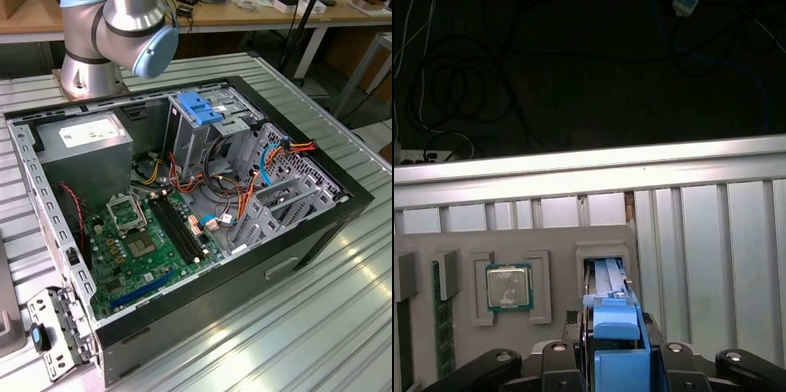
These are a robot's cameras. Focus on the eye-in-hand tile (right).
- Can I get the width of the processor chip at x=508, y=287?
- 36 millimeters.
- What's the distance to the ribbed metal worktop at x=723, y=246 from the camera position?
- 278 millimeters.
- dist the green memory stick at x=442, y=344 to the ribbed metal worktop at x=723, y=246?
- 244 millimeters.
